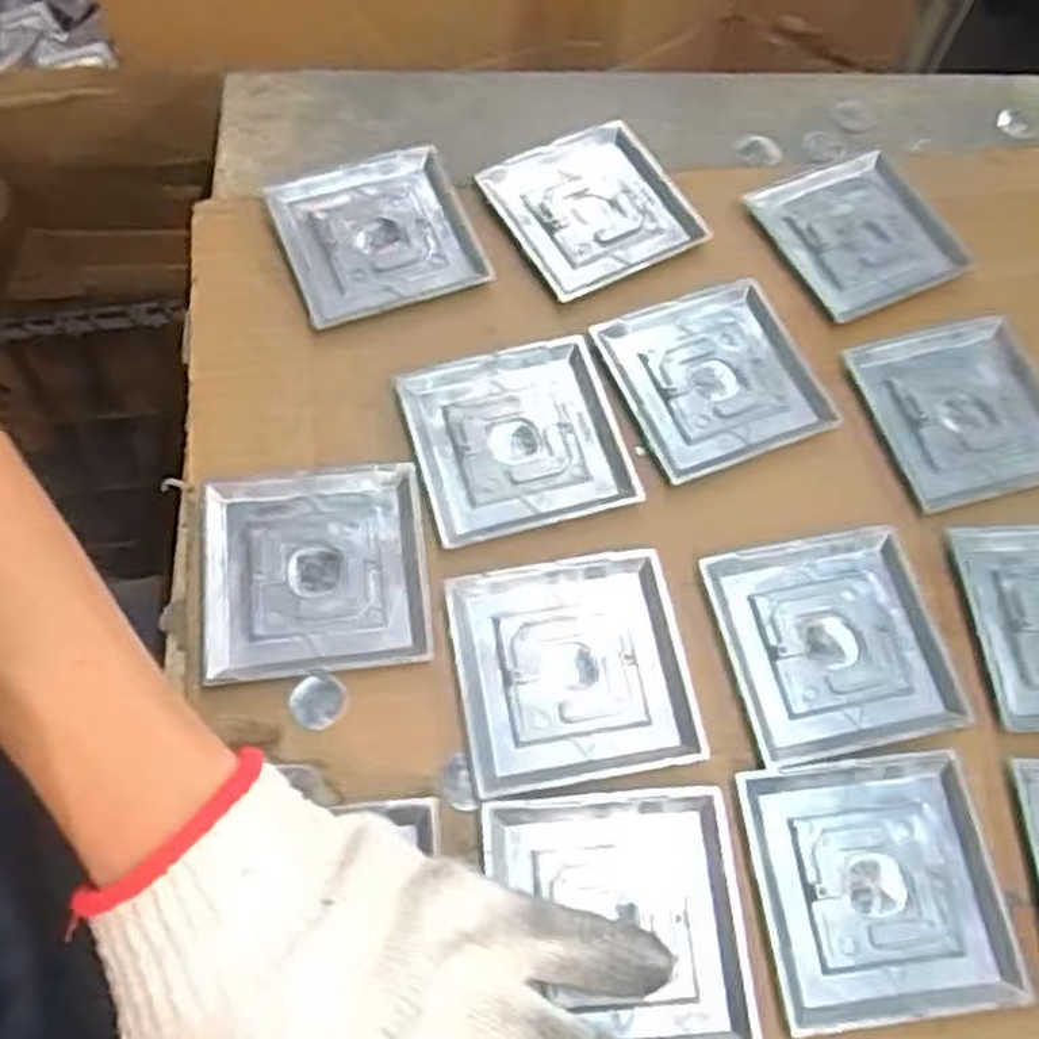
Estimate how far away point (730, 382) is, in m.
0.453
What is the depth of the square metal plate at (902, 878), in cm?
35.9
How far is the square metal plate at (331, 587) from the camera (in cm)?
40.2
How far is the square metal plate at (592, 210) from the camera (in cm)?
49.4
